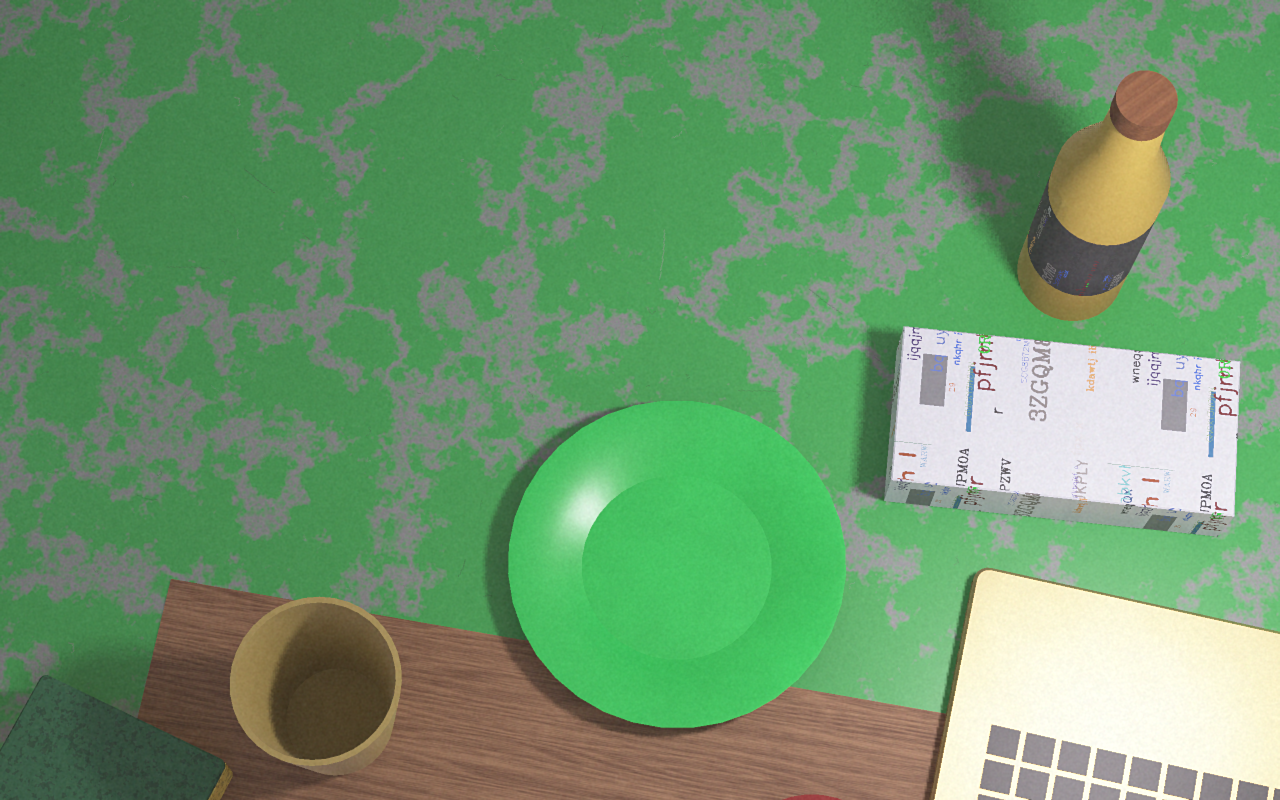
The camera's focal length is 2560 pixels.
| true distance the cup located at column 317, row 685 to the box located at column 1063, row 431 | 0.42 meters |
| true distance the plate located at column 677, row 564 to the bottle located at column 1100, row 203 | 0.30 meters |
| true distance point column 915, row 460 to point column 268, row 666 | 0.36 meters |
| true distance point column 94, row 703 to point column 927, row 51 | 0.60 meters |
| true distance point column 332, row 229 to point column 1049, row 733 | 0.49 meters |
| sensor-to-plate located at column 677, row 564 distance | 1.40 meters |
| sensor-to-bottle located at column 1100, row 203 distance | 1.31 meters |
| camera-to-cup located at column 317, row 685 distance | 1.38 meters |
